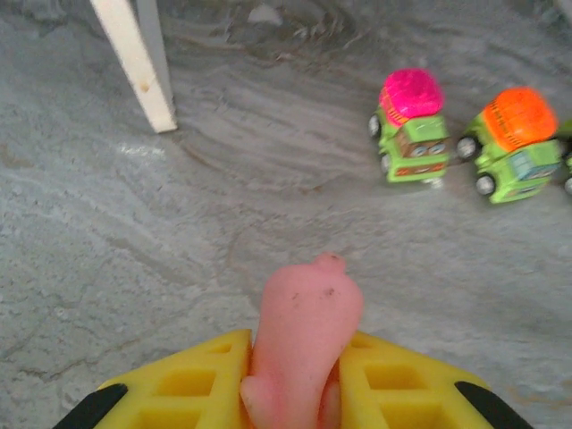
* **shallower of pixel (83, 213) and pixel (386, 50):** pixel (83, 213)
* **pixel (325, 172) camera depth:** 18 centimetres
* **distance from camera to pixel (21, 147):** 18 centimetres
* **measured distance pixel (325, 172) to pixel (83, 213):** 12 centimetres
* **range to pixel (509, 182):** 17 centimetres
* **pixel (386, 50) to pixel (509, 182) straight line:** 11 centimetres
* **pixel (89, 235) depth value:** 16 centimetres
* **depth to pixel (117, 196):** 17 centimetres
